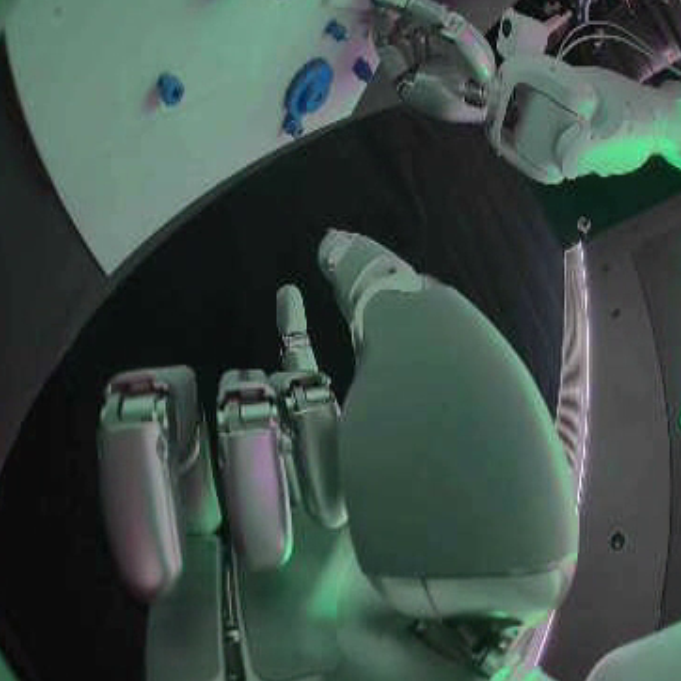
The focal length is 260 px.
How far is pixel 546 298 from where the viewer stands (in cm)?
138.0

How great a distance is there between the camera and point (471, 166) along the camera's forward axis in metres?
1.211

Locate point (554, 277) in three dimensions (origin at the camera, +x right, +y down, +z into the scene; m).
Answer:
(1.650, -0.404, 1.523)

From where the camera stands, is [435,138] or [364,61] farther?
[435,138]

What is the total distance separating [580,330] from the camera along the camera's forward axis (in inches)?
53.74

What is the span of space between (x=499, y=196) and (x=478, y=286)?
70.5cm

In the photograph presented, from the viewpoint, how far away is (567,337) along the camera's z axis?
4.604ft

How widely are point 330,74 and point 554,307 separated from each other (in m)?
1.955

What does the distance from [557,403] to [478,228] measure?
1074 millimetres

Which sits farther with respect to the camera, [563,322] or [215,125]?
[563,322]

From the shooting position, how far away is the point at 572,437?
1114mm

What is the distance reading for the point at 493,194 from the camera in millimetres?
1273

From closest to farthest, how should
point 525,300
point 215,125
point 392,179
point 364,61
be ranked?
point 215,125 < point 364,61 < point 392,179 < point 525,300

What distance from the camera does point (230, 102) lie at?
17.1 cm

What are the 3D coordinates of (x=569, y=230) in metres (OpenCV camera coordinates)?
(2.240, -0.894, 1.791)

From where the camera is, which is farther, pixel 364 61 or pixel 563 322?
pixel 563 322

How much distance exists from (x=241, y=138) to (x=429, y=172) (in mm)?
1038

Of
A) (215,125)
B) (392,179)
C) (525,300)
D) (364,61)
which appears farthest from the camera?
(525,300)

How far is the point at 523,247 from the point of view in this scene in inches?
52.63

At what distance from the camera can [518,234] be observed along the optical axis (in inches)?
52.41

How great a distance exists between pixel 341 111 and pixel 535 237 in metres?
1.838

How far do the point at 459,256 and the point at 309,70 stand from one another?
970 mm

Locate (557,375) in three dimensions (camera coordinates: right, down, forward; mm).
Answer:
(1443, 183, 1305)
